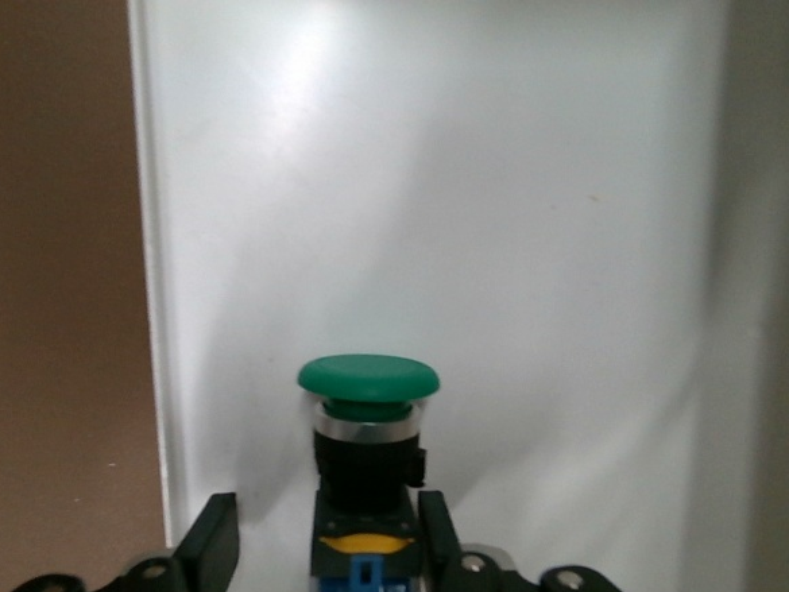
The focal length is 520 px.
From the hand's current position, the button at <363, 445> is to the right.
